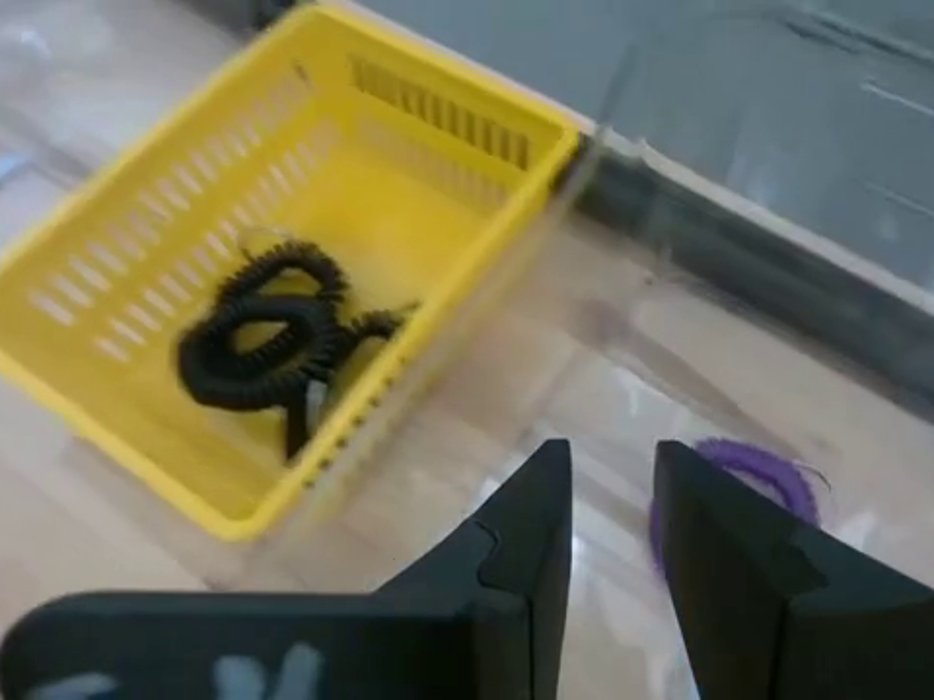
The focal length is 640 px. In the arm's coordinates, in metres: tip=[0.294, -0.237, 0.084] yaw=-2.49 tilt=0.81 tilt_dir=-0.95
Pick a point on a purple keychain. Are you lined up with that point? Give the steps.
Purple keychain: pixel (738, 454)
Spot straight below the gripper: (580, 550)
Gap right in the image ≈ 0.052 m
Gap up in the image ≈ 0.030 m
Image right, in the arm's axes = (cos(yaw), sin(yaw)) = (cos(-2.49), sin(-2.49)) = (-0.795, -0.606)
Image up, in the arm's axes = (-sin(yaw), cos(yaw)) = (0.606, -0.795)
Move = gap right × image right + gap up × image up = 0.052 × (-0.795, -0.606) + 0.030 × (0.606, -0.795) = (-0.023, -0.055) m
Goal = tip + move = (0.294, -0.237) + (-0.023, -0.055) = (0.271, -0.292) m
Distance to move = √((-0.023)² + (-0.055)²) = 0.060 m
Lined up (within 0.02 m)? 0.060 ≥ 0.02, so no
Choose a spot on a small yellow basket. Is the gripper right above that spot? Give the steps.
Small yellow basket: pixel (349, 142)
Spot straight below the gripper: (580, 550)
Gap right in the image ≈ -0.089 m
Gap up in the image ≈ 0.155 m
Image right, in the arm's axes = (cos(yaw), sin(yaw)) = (cos(-2.49), sin(-2.49)) = (-0.795, -0.606)
Image up, in the arm's axes = (-sin(yaw), cos(yaw)) = (0.606, -0.795)
Move = gap right × image right + gap up × image up = -0.089 × (-0.795, -0.606) + 0.155 × (0.606, -0.795) = (0.165, -0.069) m
Goal = tip + move = (0.294, -0.237) + (0.165, -0.069) = (0.459, -0.306) m
Distance to move = √(0.165² + (-0.069)²) = 0.179 m
Lined up (within 0.02 m)? 0.179 ≥ 0.02, so no
